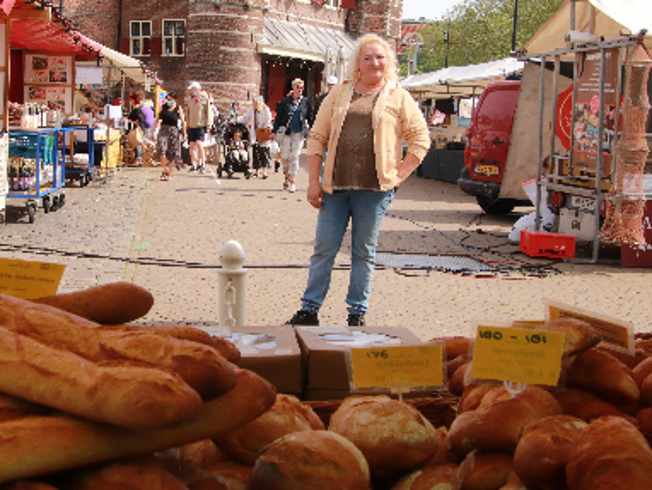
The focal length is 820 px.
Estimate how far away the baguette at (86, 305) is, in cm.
182.3
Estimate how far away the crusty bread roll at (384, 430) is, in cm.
177.4
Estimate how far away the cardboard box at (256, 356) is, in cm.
241.6
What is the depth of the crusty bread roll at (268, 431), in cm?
173.3
